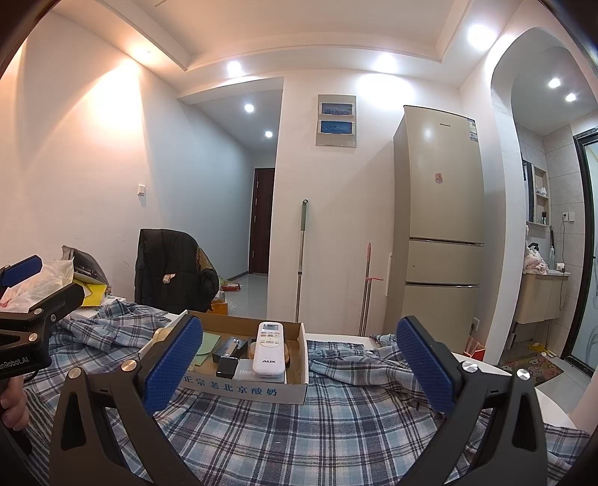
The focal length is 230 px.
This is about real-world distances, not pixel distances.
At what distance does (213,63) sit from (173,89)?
671mm

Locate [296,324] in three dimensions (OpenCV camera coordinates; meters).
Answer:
(-0.002, 0.143, 0.422)

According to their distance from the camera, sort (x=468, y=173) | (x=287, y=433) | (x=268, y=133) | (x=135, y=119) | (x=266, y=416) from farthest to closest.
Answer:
1. (x=268, y=133)
2. (x=135, y=119)
3. (x=468, y=173)
4. (x=266, y=416)
5. (x=287, y=433)

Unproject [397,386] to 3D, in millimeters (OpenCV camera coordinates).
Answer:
(140, 194, 262)

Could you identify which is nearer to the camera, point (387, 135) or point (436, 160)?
point (436, 160)

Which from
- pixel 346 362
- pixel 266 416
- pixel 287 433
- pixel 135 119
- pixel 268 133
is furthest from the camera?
pixel 268 133

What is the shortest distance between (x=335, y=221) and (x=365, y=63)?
1478 millimetres

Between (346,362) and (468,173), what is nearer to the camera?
(346,362)

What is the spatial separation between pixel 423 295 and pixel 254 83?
2329 millimetres

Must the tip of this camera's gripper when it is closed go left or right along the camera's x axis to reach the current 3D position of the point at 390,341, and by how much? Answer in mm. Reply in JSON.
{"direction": "right", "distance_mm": 180}

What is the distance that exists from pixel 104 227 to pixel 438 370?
2.099 m

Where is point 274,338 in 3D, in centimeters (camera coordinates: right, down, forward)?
(-3.6, 13.3, 32.5)

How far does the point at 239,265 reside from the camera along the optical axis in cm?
423.0

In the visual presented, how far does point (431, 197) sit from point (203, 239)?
108.34 inches

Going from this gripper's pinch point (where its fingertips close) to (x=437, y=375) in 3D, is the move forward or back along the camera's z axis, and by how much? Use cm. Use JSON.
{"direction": "back", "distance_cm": 6.4}

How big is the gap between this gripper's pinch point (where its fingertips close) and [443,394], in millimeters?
89

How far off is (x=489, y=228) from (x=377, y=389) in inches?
63.17

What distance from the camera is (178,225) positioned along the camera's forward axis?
2.401 m

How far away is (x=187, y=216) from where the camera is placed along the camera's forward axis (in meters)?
2.563

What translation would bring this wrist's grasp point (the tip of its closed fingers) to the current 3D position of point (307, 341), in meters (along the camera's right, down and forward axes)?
(0.019, 0.150, 0.314)

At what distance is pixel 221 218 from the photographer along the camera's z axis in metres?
3.426

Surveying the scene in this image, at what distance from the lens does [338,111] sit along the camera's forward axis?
1626 millimetres

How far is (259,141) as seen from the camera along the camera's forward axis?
364.7 centimetres

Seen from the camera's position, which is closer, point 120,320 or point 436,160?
point 120,320

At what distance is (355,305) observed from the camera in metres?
1.688

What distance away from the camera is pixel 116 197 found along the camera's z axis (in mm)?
1453

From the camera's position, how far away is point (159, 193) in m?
2.017
